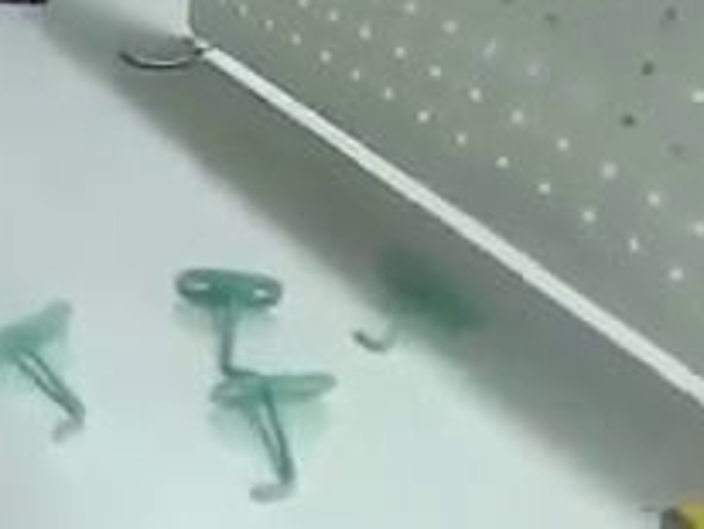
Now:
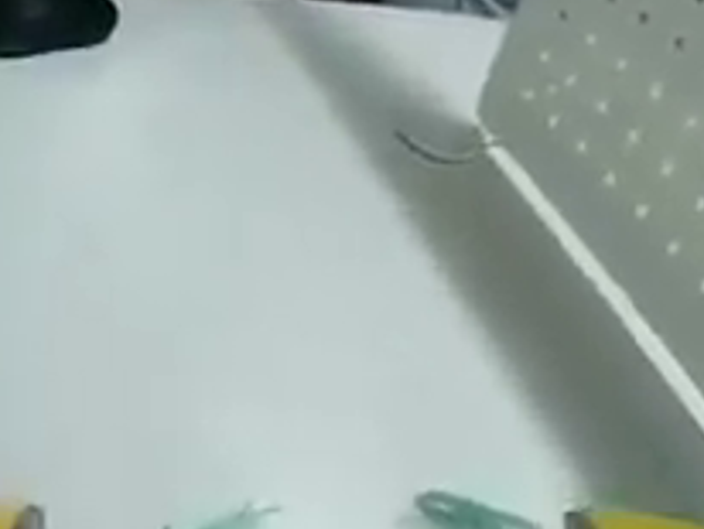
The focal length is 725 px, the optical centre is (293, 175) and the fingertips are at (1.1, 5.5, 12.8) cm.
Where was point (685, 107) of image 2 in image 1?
out of view
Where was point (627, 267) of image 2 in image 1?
[349, 117]
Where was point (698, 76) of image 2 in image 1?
out of view
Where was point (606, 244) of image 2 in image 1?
[327, 103]
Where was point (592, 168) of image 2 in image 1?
[308, 52]
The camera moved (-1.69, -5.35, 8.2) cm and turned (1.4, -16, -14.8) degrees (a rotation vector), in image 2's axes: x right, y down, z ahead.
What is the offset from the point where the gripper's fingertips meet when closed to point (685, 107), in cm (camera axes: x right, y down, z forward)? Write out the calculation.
Match in image 1: out of view, so can't triangulate
Depth ≈ 29.3 cm
Right of the camera ≈ 17.7 cm
Down from the camera ≈ -3.1 cm
From the fingertips = (right, down, depth) - fingertips = (17.7, -3.1, 29.3) - (1.1, 5.5, 12.8) = (16.6, -8.6, 16.5) cm
Would closing now pinch that exact spot? no
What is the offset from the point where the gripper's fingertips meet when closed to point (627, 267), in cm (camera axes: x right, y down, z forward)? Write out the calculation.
Match in image 1: (349, 117)
Lens distortion: too large to triangulate
Depth ≈ 32.7 cm
Right of the camera ≈ 16.3 cm
Down from the camera ≈ 4.6 cm
From the fingertips = (right, down, depth) - fingertips = (16.3, 4.6, 32.7) - (1.1, 5.5, 12.8) = (15.2, -0.9, 19.9) cm
Would closing now pinch that exact spot? no
